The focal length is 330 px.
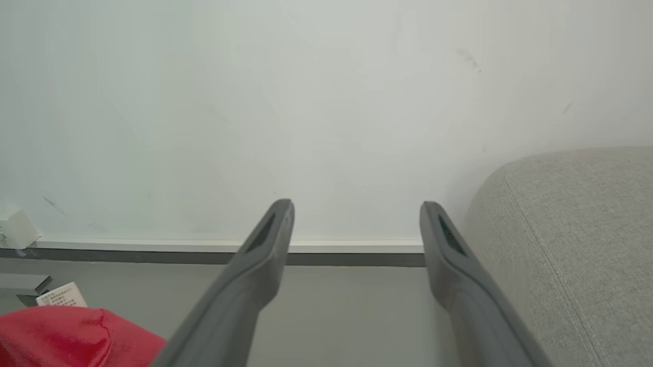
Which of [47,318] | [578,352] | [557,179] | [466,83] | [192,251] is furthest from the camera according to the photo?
[192,251]

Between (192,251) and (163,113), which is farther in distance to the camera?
(192,251)

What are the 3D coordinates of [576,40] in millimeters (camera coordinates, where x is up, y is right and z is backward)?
(206, 355, -416)

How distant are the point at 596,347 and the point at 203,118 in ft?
2.001

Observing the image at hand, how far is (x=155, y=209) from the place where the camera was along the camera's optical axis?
732mm

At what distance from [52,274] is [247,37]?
0.790m

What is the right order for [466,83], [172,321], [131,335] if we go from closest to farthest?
[131,335] < [466,83] < [172,321]

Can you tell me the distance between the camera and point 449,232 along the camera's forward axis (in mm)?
89

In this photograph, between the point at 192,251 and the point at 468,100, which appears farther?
the point at 192,251

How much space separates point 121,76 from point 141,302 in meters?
0.466

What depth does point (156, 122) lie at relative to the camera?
24.15 inches

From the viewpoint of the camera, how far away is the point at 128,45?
21.42 inches

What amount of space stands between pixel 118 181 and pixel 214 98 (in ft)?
1.029

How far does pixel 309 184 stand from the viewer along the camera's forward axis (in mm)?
630

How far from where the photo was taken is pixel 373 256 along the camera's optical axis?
2.290 feet

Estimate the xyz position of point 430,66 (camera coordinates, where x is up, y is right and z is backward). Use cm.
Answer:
(17.9, 15.5, -47.5)

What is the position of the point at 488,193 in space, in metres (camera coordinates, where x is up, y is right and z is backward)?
(-0.013, 0.204, -0.387)

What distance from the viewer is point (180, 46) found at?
1.740 feet

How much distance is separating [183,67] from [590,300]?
61.1cm

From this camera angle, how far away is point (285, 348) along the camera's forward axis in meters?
0.574

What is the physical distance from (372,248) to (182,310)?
41.4cm

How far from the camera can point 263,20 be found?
19.15 inches

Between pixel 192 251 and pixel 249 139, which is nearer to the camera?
pixel 249 139
